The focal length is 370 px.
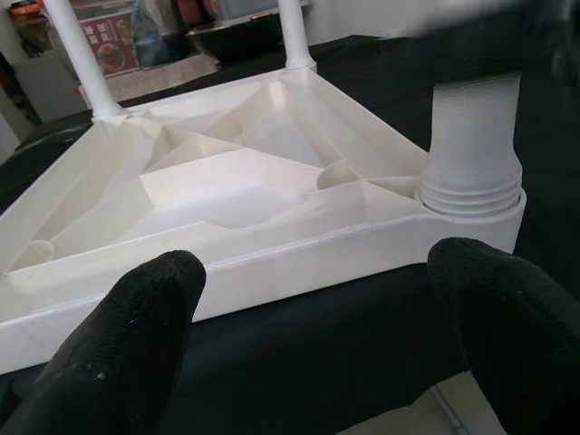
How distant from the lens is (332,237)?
0.206 meters

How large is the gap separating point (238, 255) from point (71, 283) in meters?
0.098

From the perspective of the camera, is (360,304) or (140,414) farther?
(360,304)

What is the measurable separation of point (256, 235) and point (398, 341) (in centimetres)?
11.7

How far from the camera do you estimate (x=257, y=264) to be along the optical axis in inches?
8.26

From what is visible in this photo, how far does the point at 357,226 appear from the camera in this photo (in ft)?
0.689

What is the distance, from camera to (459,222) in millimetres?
196

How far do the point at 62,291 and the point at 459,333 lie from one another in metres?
0.212

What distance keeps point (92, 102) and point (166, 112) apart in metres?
0.093

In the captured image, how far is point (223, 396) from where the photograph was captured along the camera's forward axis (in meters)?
0.223

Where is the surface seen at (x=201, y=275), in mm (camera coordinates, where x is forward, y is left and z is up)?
(100, 24, -15)

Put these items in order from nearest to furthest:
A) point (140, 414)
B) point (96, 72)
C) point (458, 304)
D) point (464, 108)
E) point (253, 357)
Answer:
1. point (140, 414)
2. point (458, 304)
3. point (464, 108)
4. point (253, 357)
5. point (96, 72)

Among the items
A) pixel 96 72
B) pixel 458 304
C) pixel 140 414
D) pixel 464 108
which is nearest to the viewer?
pixel 140 414

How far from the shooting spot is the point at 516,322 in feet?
0.224

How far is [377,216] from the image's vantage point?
0.697 ft

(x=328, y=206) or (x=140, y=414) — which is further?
(x=328, y=206)

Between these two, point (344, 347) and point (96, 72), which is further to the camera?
point (96, 72)

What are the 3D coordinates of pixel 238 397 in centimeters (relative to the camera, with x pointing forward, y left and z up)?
(22.6, 3.2, -10.9)

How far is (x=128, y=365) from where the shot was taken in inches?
2.43

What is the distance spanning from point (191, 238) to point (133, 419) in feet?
0.509

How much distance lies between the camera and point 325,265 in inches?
8.44

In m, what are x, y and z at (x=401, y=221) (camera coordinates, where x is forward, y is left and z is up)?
(0.202, -0.060, -0.001)
